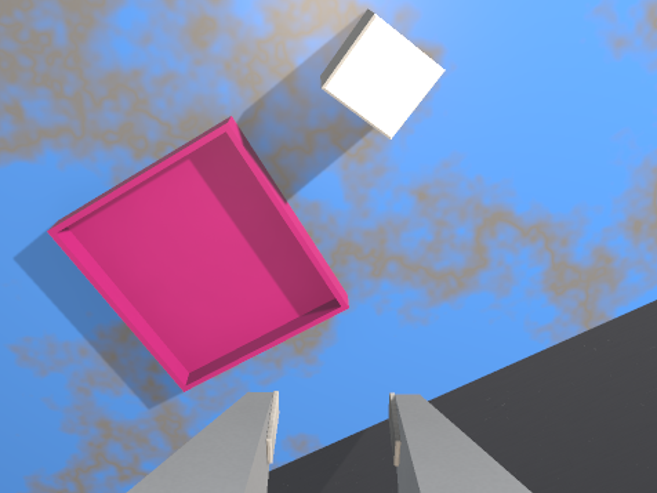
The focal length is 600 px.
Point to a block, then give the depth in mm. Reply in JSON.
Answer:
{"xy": [380, 75], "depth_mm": 284}

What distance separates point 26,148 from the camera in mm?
336

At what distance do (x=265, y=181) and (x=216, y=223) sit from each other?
4.6cm

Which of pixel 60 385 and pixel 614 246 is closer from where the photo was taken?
pixel 614 246

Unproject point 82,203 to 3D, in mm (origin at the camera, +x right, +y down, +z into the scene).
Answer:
(-145, -25, 350)

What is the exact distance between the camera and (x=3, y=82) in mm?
320

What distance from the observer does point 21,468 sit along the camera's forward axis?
17.09 inches

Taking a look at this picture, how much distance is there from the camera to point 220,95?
12.84 inches

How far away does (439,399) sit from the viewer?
126.0cm

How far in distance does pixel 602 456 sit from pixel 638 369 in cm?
23.9

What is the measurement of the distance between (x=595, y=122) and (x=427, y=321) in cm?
15.6

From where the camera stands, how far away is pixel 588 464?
1.348 m

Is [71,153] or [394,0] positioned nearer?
[394,0]

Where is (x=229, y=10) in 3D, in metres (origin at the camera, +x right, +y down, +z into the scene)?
(-0.051, -0.122, 0.308)

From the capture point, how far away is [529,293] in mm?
383

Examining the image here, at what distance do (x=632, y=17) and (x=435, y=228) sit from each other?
15.3cm

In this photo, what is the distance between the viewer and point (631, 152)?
13.60 inches

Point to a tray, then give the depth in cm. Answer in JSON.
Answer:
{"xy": [203, 257], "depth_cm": 36.3}
